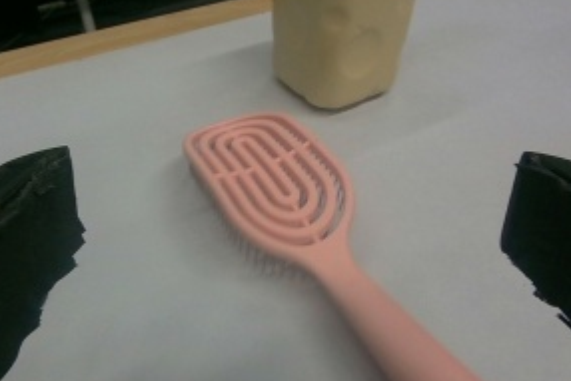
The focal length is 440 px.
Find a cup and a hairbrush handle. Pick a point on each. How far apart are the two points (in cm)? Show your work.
Cup: at (348, 38), depth ≈ 29.0 cm
Hairbrush handle: at (418, 364), depth ≈ 16.5 cm
Gap across the image ≈ 15.7 cm
Depth gap = 29.0 − 16.5 = 12.5 cm
Straight-line distance = √(gap across the image² + depth gap²) = √(15.7² + 12.5²) = 20.1 cm
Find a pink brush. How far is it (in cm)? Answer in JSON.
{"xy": [276, 184], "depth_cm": 24.0}
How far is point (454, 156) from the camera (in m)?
0.297
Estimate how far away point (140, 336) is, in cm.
20.5
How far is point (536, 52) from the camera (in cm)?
40.2
